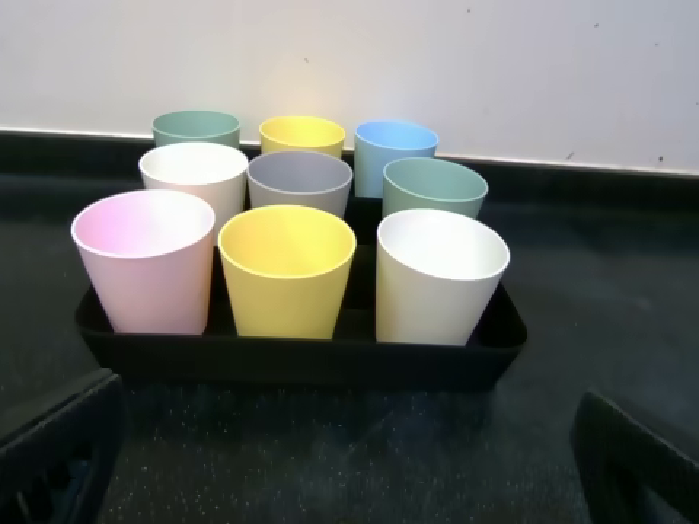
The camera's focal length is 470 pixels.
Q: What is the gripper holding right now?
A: The gripper isn't holding anything.
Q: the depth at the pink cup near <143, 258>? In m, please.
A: about 0.236 meters
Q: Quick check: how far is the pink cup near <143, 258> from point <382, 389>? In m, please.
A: about 0.165 meters
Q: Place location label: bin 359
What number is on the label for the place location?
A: The place location is labelled bin 359.
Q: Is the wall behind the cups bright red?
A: No, it's whitish.
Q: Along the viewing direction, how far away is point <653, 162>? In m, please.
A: about 0.544 meters
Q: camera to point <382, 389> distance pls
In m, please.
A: about 0.303 meters
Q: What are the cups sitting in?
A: A black tray.
